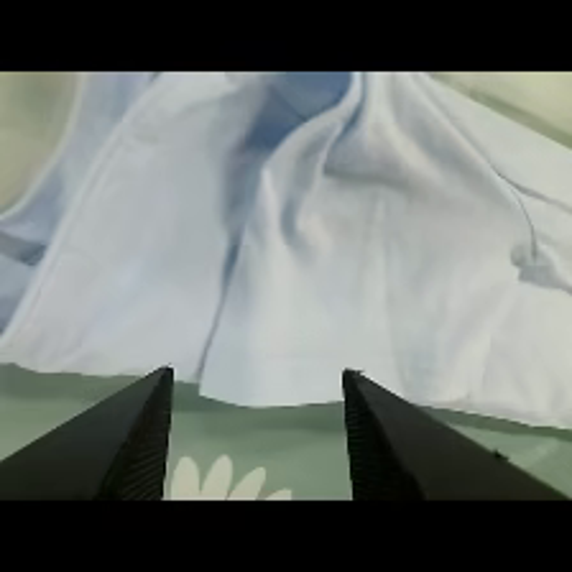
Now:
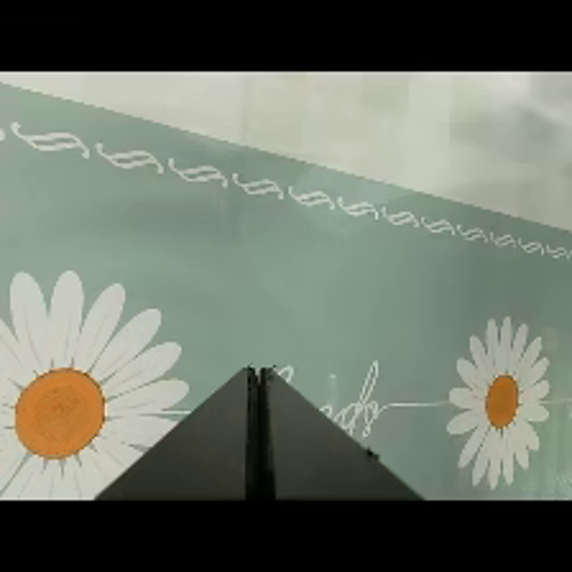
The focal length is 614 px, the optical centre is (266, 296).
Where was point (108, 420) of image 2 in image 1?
out of view
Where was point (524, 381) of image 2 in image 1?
out of view
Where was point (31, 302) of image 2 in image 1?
[196, 480]
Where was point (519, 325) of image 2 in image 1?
out of view
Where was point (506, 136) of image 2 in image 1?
out of view
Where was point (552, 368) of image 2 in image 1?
out of view
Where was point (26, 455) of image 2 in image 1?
out of view
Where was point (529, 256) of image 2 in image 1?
out of view
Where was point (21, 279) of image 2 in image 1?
[192, 460]
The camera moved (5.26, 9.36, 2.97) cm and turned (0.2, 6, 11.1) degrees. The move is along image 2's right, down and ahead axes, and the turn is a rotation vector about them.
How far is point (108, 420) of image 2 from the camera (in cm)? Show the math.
Match in image 1: out of view, so can't triangulate
Depth ≈ 27.8 cm
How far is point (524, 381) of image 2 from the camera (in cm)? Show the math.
Match in image 1: out of view, so can't triangulate
Depth ≈ 45.9 cm
